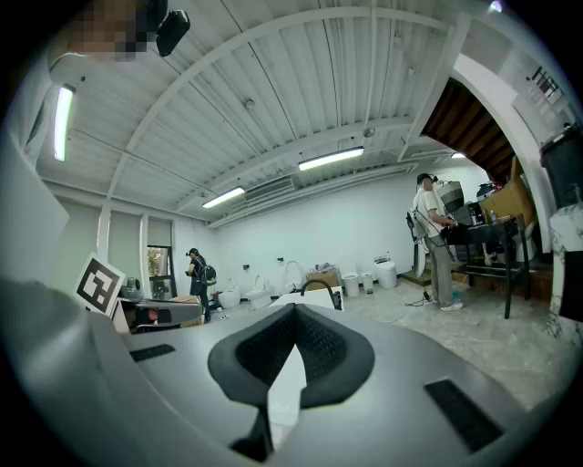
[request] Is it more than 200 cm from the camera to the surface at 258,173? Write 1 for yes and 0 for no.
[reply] 1
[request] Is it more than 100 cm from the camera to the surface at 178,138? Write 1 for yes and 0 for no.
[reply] 1
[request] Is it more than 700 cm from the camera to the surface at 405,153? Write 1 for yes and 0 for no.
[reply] 0
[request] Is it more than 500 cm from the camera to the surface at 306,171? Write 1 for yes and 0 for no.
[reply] 0
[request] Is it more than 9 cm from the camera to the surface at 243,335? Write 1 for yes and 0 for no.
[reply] 0
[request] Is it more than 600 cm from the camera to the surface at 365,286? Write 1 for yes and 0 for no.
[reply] 0
